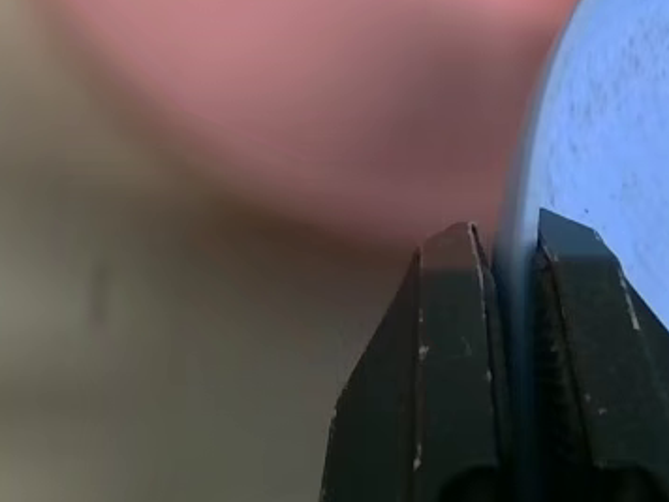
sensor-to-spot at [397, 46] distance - 23.9 cm
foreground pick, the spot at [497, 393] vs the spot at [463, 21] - the spot at [497, 393]
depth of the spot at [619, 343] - 6.7 cm
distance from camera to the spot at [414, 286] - 7.9 cm
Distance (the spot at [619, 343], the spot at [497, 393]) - 1.3 cm
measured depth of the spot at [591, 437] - 6.1 cm
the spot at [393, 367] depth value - 7.0 cm
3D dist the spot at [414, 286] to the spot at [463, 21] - 20.4 cm
